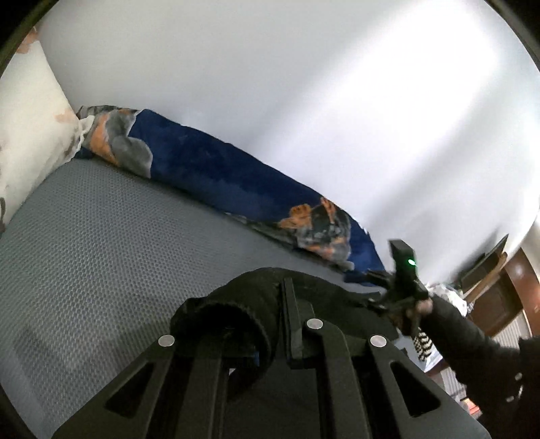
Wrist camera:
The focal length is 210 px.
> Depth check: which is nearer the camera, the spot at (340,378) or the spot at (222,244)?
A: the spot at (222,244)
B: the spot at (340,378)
B
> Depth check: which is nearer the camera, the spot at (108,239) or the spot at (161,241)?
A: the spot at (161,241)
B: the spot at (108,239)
B
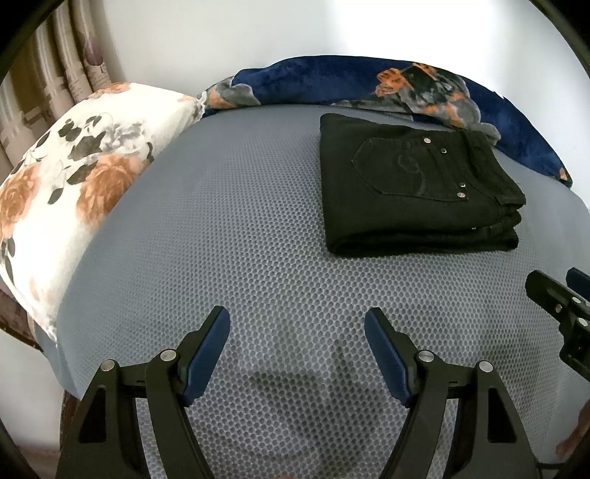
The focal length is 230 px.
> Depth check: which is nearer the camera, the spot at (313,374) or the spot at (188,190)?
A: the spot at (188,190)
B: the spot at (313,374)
B
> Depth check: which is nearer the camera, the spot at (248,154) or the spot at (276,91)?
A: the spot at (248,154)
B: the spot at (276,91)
A
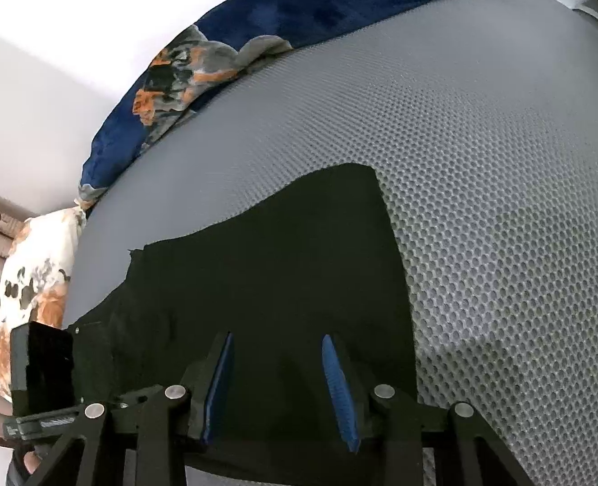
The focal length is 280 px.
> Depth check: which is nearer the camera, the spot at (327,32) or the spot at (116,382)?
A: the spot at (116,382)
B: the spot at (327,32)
A
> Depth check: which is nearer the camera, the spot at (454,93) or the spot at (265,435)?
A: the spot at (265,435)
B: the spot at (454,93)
A
